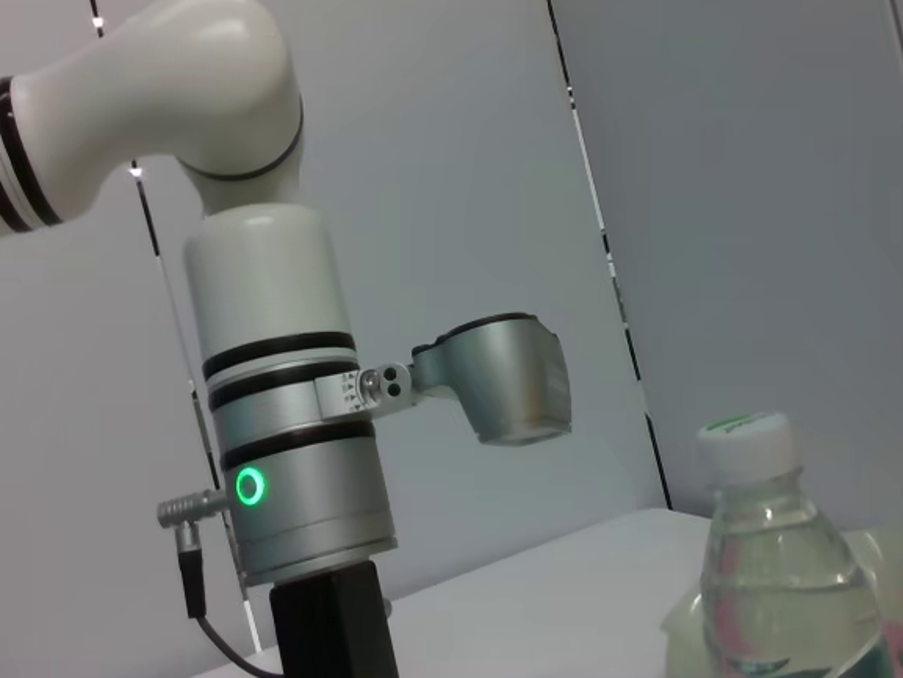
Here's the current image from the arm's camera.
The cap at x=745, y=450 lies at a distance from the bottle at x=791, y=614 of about 56mm.
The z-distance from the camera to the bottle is 317mm.
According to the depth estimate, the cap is 317mm from the camera.
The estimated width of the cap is 32mm.
